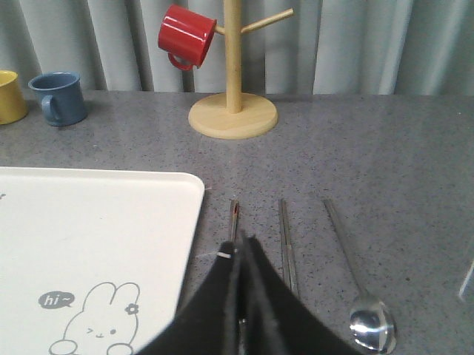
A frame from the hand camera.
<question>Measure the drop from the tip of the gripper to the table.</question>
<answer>192 millimetres.</answer>
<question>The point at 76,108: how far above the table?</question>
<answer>22 millimetres.</answer>
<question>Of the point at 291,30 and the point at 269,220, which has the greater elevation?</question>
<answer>The point at 291,30.</answer>
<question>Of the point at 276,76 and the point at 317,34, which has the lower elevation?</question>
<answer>The point at 276,76.</answer>
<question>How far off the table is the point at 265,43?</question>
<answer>87 millimetres.</answer>
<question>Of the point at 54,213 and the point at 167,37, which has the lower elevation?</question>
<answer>The point at 54,213.</answer>
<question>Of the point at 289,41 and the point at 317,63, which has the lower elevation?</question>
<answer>The point at 317,63.</answer>
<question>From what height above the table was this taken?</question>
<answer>286 millimetres.</answer>
